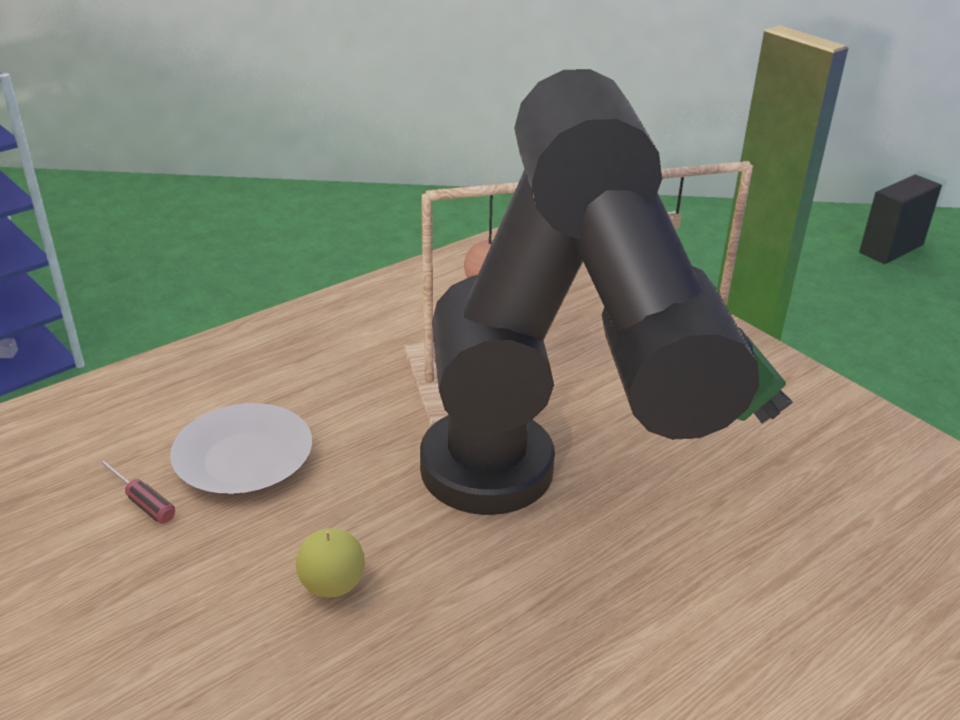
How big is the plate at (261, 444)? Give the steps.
True size ≈ 14.7 cm
Edge pixels: (171, 459), (311, 436)
Size in pixels = √((311 - 171)² + (459 - 436)²) = 142 px
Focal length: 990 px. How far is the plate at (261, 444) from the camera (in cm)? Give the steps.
Depth = focal length · true size / size in pixels = 990 · 14.7 / 142 = 102.5 cm
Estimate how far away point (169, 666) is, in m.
0.853
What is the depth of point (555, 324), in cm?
130.4
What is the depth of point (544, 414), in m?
1.148
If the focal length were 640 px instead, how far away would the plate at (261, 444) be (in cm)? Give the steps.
Depth = focal length · true size / size in pixels = 640 · 14.7 / 142 = 66.3 cm
